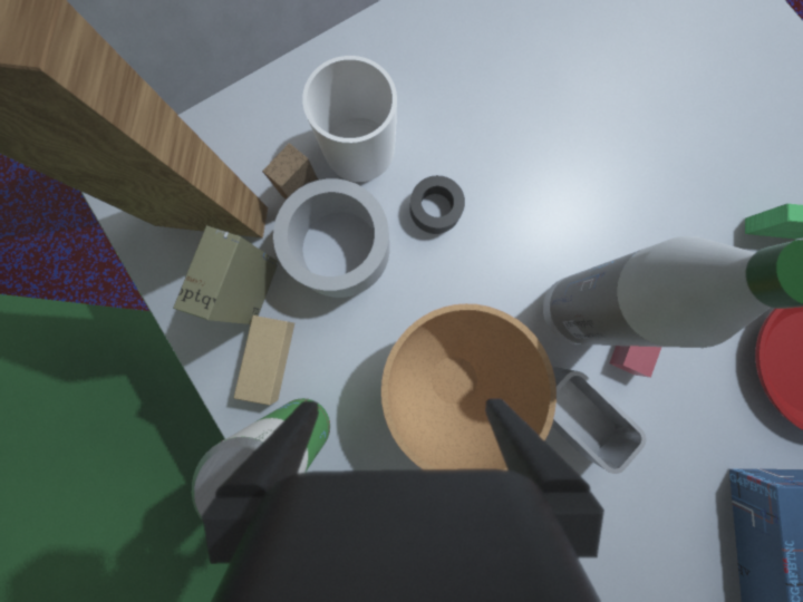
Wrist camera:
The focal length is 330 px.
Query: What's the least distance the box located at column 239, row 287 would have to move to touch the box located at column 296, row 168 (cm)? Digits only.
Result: 6
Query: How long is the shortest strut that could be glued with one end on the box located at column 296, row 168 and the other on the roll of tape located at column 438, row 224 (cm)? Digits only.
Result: 9
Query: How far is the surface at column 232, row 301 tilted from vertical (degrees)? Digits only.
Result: 0
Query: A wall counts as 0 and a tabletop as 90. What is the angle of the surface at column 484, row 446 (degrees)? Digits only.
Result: 29
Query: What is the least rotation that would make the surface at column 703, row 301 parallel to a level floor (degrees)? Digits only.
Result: 60
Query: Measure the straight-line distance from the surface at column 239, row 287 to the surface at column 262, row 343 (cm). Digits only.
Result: 6
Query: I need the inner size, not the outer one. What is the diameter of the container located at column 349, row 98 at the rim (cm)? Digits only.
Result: 7
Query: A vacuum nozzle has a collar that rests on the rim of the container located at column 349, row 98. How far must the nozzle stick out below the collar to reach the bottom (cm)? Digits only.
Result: 7
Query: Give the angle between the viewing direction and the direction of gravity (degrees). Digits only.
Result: 7
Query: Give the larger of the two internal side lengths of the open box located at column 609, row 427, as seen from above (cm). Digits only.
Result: 8
